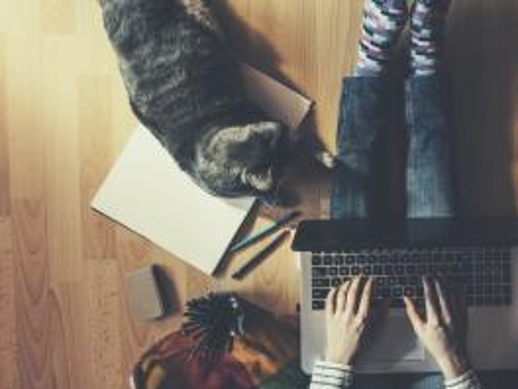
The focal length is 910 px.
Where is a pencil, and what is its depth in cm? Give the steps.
Position in the image: (261, 256)
Edges: (232, 277), (291, 230)
Size in pixels = √((291 - 232)² + (277 - 230)²) = 75 px
Actual size ≈ 14.9 cm
Depth = focal length × actual size / size in pixels = 910 × 14.9 / 75 = 180.8 cm
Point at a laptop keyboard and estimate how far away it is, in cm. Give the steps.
Position in the image: (411, 268)
Edges: (310, 272), (511, 274)
Size in pixels = √((511 - 310)² + (274 - 272)²) = 201 px
Actual size ≈ 34.8 cm
Depth = focal length × actual size / size in pixels = 910 × 34.8 / 201 = 157.6 cm
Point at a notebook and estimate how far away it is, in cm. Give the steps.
Position in the image: (177, 195)
Edges: (132, 230), (299, 95)
Size in pixels = √((299 - 132)² + (230 - 95)²) = 215 px
Actual size ≈ 42.0 cm
Depth = focal length × actual size / size in pixels = 910 × 42.0 / 215 = 177.8 cm
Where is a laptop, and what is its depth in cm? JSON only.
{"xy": [401, 276], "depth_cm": 158.1}
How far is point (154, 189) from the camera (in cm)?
176.8
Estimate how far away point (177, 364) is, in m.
1.701
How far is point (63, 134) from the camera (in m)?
1.800
